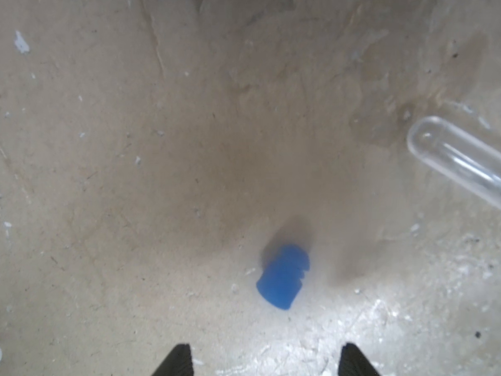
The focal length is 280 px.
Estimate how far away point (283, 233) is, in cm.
11.6
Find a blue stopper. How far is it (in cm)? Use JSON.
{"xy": [283, 275], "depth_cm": 10.6}
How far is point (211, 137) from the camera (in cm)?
11.3
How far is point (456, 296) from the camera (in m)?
0.11
